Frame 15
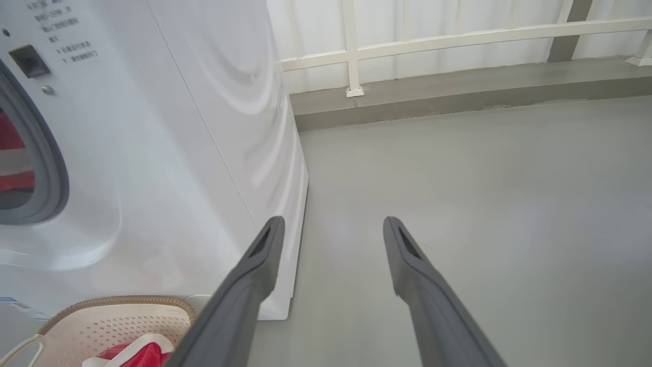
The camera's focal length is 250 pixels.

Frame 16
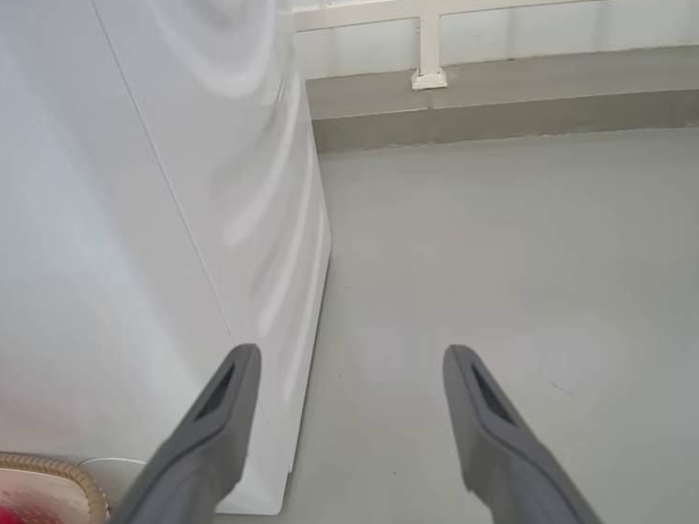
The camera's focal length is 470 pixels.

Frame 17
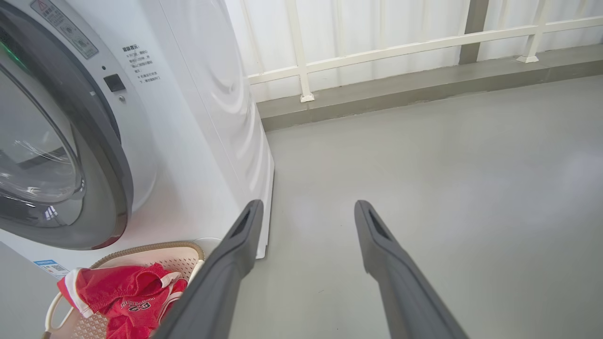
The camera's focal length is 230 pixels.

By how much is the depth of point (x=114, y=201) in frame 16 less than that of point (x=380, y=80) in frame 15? 1.013 m.
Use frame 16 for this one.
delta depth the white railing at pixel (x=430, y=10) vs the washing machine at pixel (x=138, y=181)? 0.804 m.
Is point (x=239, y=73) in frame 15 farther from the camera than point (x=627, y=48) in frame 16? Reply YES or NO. NO.
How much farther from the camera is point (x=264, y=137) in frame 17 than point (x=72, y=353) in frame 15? 0.446 m.
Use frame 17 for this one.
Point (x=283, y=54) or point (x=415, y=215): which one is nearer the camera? Point (x=415, y=215).
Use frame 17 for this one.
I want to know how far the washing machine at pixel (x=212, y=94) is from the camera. 0.441 m.
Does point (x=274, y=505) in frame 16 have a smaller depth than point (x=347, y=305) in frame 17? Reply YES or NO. YES.
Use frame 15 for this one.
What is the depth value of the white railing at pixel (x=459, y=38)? 0.975 m.
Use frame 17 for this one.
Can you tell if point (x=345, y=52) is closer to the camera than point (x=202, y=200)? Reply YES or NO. NO.
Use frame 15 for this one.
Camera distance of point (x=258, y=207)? 0.380 m.
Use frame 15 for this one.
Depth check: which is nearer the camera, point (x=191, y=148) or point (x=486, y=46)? Point (x=191, y=148).
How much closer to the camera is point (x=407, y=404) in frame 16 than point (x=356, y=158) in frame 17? 0.385 m.
